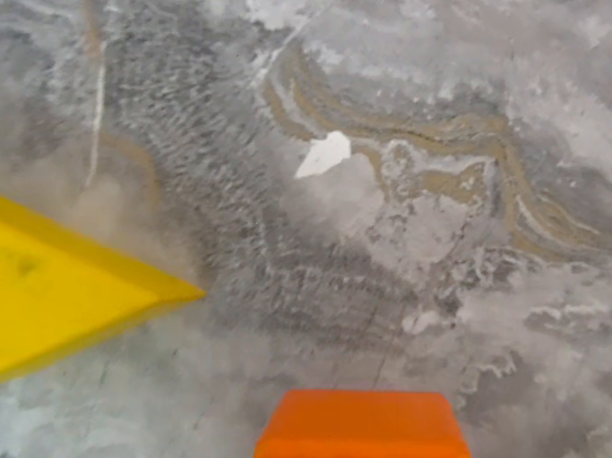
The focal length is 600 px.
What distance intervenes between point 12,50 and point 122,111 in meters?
0.028

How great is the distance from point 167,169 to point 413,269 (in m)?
0.056

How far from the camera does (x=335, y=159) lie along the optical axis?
0.418ft

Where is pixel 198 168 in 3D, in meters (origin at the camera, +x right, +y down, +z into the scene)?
(-0.022, -0.012, 0.131)

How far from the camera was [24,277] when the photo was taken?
0.103 m

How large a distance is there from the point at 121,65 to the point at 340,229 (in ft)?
0.191

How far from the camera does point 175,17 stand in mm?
134

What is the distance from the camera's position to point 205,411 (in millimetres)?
127

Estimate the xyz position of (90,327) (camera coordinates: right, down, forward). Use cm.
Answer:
(-3.4, 1.5, 10.2)

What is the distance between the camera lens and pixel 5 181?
0.136m

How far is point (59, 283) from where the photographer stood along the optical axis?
0.336 feet

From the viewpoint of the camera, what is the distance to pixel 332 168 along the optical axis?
0.418ft

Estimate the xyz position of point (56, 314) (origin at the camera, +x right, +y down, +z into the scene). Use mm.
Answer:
(-40, 13, 102)

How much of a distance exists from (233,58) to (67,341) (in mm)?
64

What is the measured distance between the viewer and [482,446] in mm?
119

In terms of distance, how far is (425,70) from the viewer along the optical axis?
12.6 centimetres

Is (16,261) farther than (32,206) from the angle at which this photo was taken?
No

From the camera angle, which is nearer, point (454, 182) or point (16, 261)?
point (16, 261)

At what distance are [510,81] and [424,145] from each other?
0.022 metres

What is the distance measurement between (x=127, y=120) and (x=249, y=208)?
0.106ft
